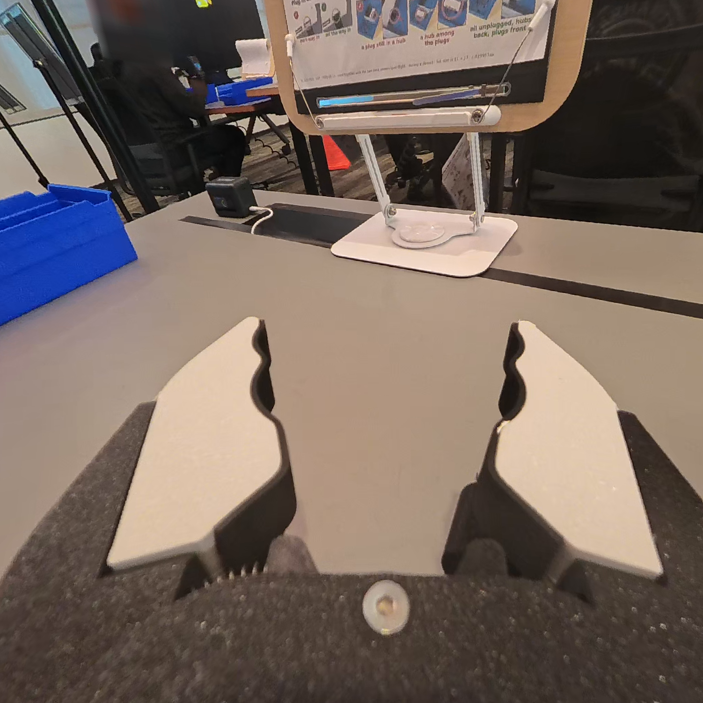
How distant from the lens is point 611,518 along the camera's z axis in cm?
6.0

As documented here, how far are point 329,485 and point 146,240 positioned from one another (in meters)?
0.629

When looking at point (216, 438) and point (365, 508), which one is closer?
point (216, 438)

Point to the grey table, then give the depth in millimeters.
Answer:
[377,315], 397 millimeters

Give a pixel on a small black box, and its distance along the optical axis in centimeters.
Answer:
(231, 196), 69.0 centimeters

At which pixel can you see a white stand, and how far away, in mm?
[426, 242], 487 mm

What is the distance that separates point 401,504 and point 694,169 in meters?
1.126

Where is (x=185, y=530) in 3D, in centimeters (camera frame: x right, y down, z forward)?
(-2.6, 2.9, 6.5)

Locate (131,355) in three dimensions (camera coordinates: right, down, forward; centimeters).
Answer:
(-23.0, 0.4, 42.8)

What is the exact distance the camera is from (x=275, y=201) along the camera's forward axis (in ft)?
2.496

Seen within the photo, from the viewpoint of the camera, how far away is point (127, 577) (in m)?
0.059

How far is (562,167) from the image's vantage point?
38.82 inches

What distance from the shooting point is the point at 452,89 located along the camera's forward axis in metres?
0.349

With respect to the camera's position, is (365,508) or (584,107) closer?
(365,508)

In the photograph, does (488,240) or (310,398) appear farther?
(488,240)

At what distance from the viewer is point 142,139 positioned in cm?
231.2

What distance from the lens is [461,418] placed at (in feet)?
0.900

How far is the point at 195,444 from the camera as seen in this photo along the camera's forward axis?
80mm

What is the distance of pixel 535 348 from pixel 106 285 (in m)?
0.630

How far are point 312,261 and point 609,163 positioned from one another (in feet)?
2.961
